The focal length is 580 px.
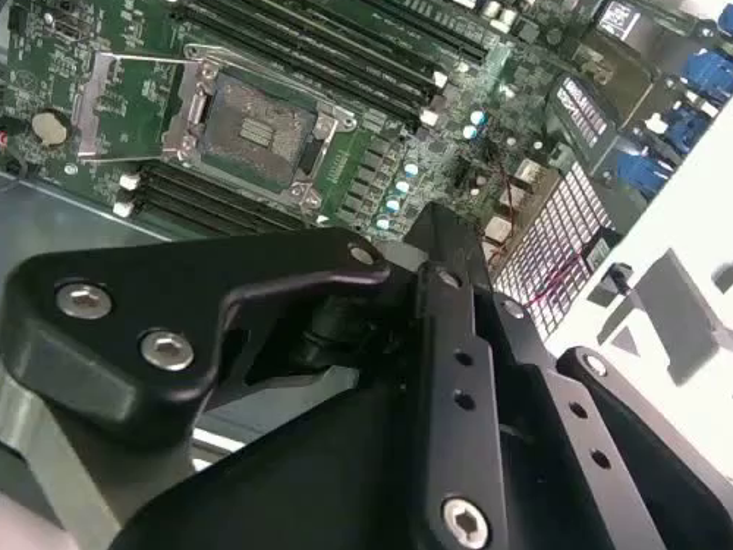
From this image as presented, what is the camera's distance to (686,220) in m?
0.194

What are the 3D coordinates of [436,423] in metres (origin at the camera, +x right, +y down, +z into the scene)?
(0.009, 0.020, 0.077)

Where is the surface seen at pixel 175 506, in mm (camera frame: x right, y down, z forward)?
(-20, 24, 61)

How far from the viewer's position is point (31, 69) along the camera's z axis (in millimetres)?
343

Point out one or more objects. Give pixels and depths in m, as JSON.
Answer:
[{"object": "socket", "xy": [252, 125], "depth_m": 0.346}]

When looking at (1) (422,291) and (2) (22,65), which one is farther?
(2) (22,65)

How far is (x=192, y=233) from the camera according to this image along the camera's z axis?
392 mm

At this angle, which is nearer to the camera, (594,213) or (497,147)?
(594,213)

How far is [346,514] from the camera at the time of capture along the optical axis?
0.069 metres

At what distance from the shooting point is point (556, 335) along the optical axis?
22.5 centimetres

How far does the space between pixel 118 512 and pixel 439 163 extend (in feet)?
1.015

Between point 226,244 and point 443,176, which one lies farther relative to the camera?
point 443,176

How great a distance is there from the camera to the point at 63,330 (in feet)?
0.230

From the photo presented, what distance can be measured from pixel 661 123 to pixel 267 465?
8.19 inches

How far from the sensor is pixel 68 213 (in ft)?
1.211

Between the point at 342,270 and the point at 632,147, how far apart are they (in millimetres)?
165

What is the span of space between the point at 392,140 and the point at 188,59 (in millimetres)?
123

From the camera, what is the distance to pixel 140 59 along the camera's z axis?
333mm
